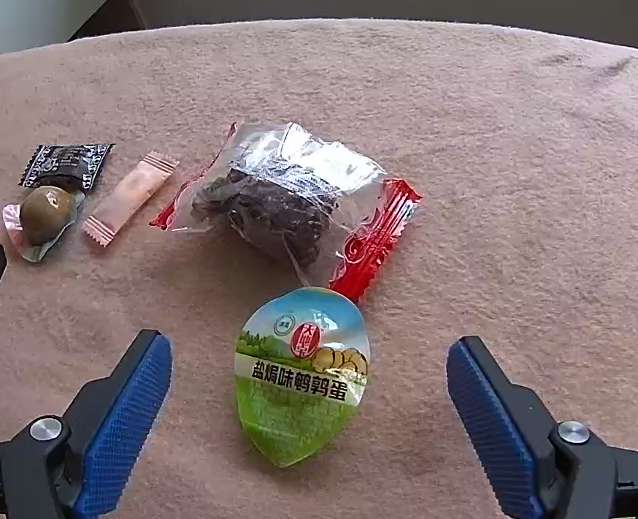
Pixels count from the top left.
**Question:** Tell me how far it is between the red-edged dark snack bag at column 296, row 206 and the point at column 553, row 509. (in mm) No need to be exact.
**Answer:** Straight line: 107 mm.

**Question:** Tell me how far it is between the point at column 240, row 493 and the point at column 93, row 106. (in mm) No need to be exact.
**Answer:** Straight line: 217 mm.

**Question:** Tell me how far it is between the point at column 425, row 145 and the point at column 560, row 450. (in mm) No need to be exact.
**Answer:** Straight line: 133 mm.

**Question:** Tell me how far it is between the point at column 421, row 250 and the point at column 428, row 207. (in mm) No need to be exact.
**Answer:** Straight line: 18 mm.

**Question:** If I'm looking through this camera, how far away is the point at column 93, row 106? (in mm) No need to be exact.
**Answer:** Roughly 225 mm.

